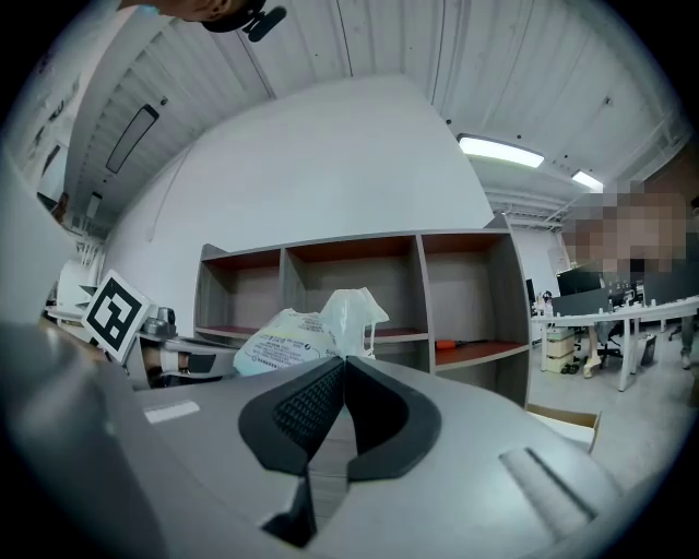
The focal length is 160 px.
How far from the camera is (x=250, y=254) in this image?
395 mm

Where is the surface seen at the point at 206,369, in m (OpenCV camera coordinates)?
(-0.151, 0.098, 0.129)

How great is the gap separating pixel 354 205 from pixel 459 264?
374 millimetres

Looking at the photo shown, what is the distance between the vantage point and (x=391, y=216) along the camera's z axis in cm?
49.1

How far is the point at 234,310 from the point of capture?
1.626 ft

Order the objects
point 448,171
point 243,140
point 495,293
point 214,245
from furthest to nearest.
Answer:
point 243,140
point 214,245
point 448,171
point 495,293

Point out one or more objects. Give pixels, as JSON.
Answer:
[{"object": "pack", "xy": [287, 341]}]

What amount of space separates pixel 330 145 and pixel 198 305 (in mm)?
782

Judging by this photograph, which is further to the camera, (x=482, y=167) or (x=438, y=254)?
(x=482, y=167)

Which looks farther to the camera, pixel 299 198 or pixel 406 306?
pixel 299 198

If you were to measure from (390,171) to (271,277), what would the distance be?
0.56 metres

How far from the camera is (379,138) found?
581 millimetres

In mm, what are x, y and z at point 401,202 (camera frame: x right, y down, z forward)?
(170, -246, 498)

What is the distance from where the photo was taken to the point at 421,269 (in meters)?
0.32

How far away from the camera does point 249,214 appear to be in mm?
575

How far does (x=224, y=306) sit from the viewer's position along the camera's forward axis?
1.592 ft

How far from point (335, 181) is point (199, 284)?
56.9 cm

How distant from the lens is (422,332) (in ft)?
1.01
